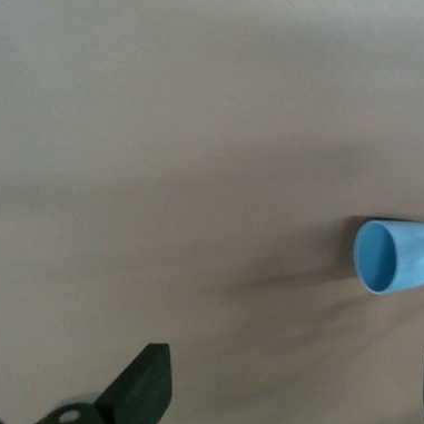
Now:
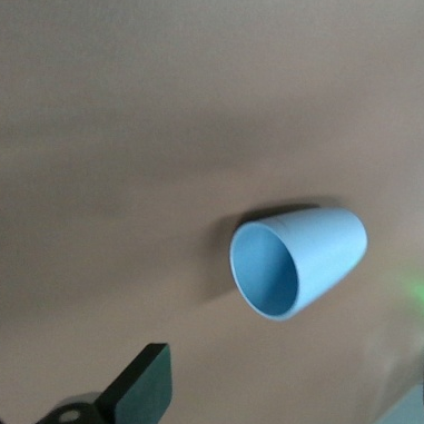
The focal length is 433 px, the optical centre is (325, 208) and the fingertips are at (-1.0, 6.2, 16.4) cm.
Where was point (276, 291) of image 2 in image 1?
[381, 273]
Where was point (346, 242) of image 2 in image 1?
out of view
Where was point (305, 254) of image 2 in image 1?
[406, 249]
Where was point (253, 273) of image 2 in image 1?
[369, 256]
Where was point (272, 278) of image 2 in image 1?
[381, 264]
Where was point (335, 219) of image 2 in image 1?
out of view
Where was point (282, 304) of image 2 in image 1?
[382, 284]
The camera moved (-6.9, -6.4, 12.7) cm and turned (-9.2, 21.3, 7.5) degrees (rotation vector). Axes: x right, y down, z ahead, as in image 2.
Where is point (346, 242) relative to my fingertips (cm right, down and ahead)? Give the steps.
In image 1: out of view, so can't triangulate
Depth by eye ≈ 36.4 cm
Right of the camera = (x - centre x) · depth / focal length = (346 - 325) · 36.4 / 433 = 1.8 cm
Down from the camera = (y - centre y) · depth / focal length = (242 - 208) · 36.4 / 433 = 2.9 cm
Offset = (right, down, depth) - fingertips = (1.8, 2.9, 36.4) - (-1.0, 6.2, 16.4) = (2.8, -3.3, 20.0) cm
Between the fingers? no
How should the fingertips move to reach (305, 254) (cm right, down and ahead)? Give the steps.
In image 1: (406, 249)
Lens distortion: small
With the camera's turn undone = (406, 249) rotated by (9.2, -21.3, -7.5) degrees = (243, 178)
Shift in y = 178 - 254 = -76 px
Pixels from centre = 178 - 208 = -30 px
Depth = (focal length · move down - pixels from centre · move ahead) / shift = (433 · (-6.4) - (-30) · 12.7) / (-76) = (-2771.2 - (-381)) / (-76) = -2390.2 / (-76) = 31.4 cm
Right of the camera = (x - centre x) · depth / focal length = (305 - 325) · 31.4 / 433 = -1.5 cm
Down from the camera = (y - centre y) · depth / focal length = (254 - 208) · 31.4 / 433 = 3.3 cm
Offset = (right, down, depth) - fingertips = (-1.5, 3.3, 31.4) - (-1.0, 6.2, 16.4) = (-0.5, -2.9, 15.0) cm
Between the fingers? no
